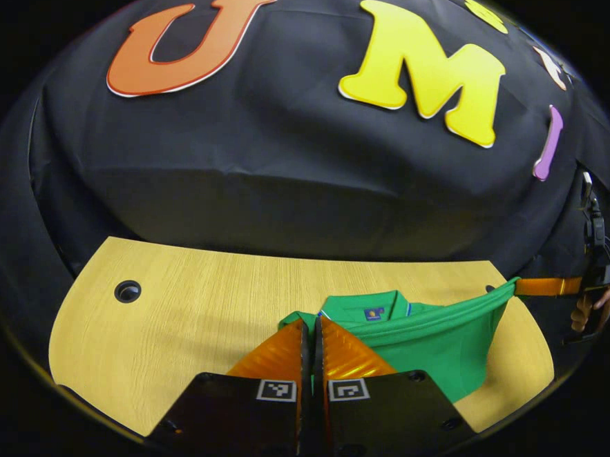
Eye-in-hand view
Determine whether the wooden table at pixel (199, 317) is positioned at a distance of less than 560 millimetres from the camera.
yes
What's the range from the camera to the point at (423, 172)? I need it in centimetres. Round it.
34
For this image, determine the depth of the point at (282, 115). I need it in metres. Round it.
0.28
